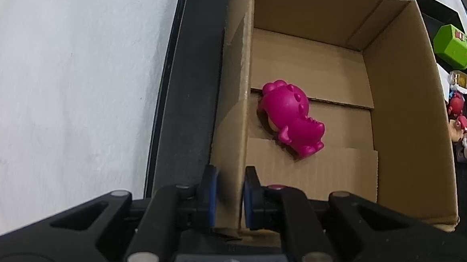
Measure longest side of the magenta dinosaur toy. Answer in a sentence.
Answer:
The overall length of the magenta dinosaur toy works out to 0.060 meters.
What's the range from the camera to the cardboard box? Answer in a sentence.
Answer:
From where the picture was taken, the cardboard box is about 0.249 meters away.
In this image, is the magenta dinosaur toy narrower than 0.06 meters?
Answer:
Yep.
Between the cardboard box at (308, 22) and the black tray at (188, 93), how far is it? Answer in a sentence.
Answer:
The direct distance between the black tray at (188, 93) and the cardboard box at (308, 22) works out to 0.120 meters.
